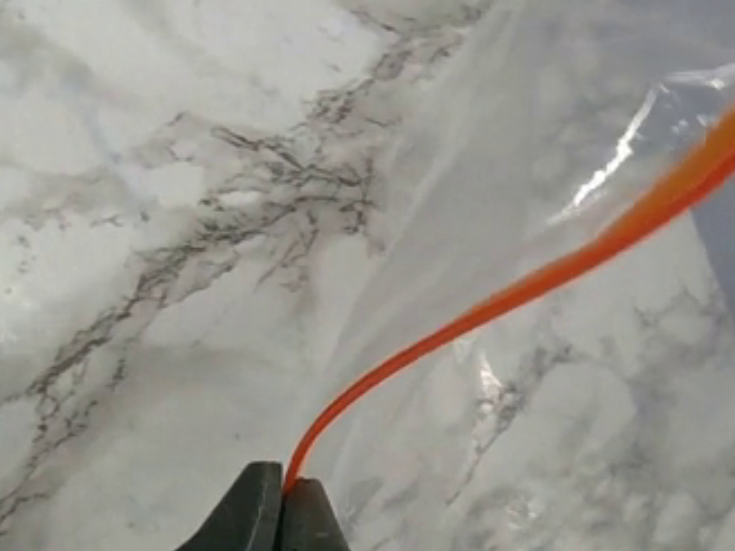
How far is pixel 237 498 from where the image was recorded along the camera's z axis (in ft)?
0.406

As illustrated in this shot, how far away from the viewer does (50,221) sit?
0.978 feet

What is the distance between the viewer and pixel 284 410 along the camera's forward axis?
13.29 inches

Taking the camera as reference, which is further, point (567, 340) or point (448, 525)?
point (567, 340)

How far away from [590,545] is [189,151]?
268mm

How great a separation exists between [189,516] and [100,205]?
11.4cm

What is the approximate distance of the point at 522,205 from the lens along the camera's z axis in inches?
17.96

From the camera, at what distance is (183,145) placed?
33.9 cm

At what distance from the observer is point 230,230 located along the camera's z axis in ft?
1.124

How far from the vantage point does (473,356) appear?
16.07 inches

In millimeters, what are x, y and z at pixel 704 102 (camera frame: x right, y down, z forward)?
(195, -99, 538)

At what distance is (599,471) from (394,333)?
14.4 cm

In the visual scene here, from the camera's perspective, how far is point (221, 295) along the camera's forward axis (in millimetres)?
333

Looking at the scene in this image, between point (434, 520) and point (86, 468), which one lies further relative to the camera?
point (434, 520)

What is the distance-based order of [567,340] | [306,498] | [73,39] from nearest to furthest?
[306,498] → [73,39] → [567,340]

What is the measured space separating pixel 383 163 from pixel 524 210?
3.65 inches

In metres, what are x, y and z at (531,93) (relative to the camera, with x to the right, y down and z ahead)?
(0.085, -0.094, 0.483)
